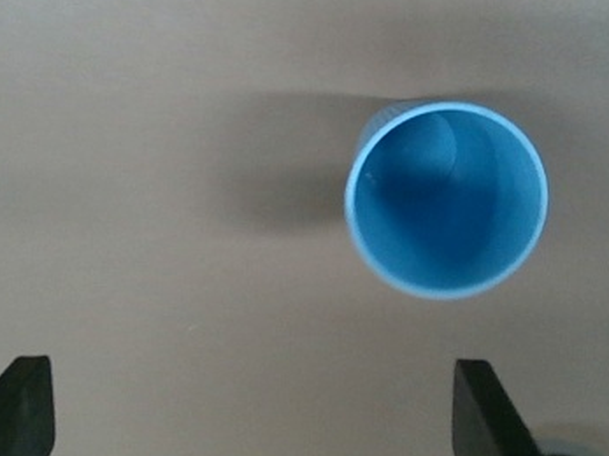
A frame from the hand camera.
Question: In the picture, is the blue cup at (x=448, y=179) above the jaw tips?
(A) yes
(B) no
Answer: A

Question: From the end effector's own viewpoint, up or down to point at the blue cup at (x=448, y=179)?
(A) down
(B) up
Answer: B

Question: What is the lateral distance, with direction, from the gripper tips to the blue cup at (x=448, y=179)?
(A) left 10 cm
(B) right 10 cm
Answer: B

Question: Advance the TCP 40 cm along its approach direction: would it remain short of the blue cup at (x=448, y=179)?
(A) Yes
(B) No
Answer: B

